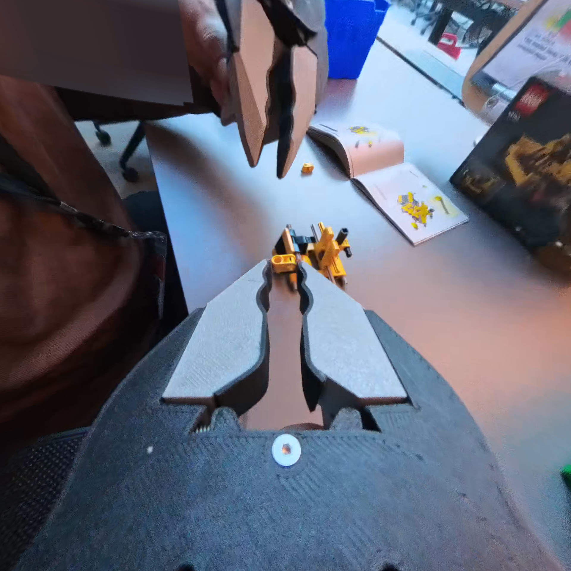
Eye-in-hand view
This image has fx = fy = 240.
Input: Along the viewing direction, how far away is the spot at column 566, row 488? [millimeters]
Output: 168mm
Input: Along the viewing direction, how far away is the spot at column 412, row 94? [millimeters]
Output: 474mm
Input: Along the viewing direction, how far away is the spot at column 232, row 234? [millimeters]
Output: 242mm
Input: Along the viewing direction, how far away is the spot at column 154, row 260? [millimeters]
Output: 330mm
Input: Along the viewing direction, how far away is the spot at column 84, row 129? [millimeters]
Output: 1310mm
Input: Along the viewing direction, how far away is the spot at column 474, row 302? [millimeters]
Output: 240mm
